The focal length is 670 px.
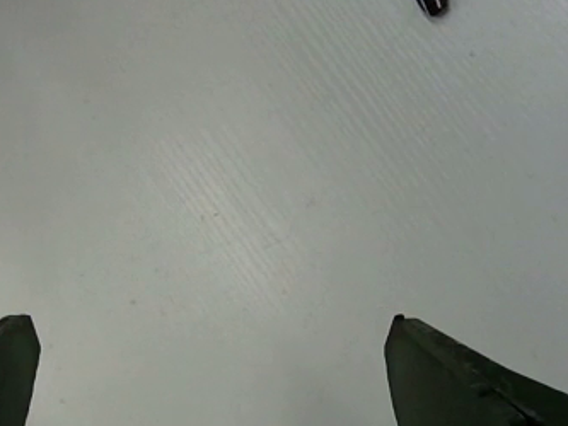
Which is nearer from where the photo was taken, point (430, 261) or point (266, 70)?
point (430, 261)

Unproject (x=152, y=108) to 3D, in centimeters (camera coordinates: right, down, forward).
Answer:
(-7.2, -5.7, 36.2)

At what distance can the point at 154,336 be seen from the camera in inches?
14.60

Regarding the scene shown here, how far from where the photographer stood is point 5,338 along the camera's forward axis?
0.12 m

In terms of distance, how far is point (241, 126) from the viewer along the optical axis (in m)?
0.34

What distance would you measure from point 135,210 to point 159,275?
0.127 feet

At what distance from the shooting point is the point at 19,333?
13.1 centimetres

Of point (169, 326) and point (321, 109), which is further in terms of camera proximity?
point (169, 326)

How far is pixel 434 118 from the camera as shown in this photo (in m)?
0.30

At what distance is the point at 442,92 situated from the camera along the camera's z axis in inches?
11.86

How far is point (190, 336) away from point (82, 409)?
96 millimetres

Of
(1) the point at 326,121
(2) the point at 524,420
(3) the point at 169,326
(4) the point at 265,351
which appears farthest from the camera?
(3) the point at 169,326

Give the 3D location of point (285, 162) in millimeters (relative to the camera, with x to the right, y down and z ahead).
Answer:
(0, -24, 332)

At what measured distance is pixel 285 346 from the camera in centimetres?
33.9

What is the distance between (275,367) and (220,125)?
0.13m

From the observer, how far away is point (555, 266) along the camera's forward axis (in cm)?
28.8

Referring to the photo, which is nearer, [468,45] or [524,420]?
[524,420]

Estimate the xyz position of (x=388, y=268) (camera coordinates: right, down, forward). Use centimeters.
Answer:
(4.7, 2.6, 31.6)

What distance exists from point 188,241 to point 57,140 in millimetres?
107

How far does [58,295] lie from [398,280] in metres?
0.21

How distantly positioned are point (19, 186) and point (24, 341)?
29.3cm

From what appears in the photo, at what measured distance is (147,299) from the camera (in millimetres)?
371

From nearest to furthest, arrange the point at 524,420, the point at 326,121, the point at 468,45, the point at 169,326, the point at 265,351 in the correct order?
the point at 524,420
the point at 468,45
the point at 326,121
the point at 265,351
the point at 169,326
